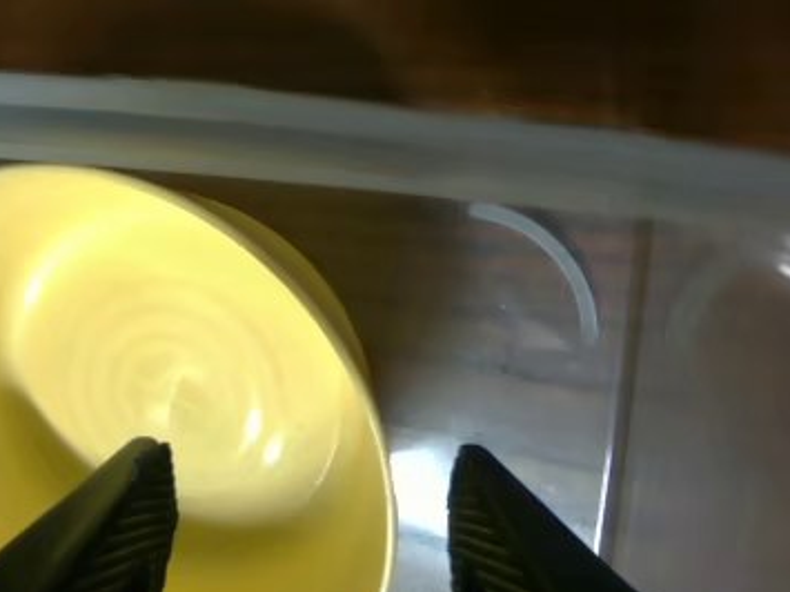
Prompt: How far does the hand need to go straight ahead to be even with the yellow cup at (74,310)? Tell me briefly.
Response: The yellow cup: 7.7 cm.

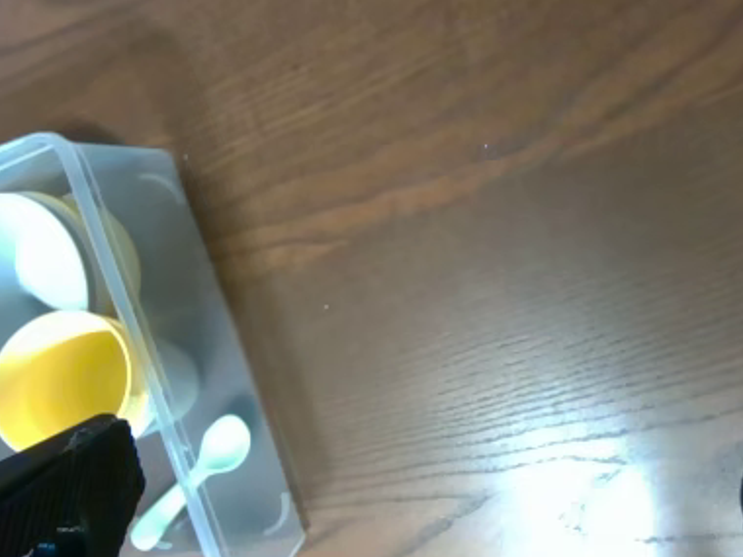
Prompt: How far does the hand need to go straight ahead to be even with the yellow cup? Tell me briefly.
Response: The yellow cup: 22.5 cm.

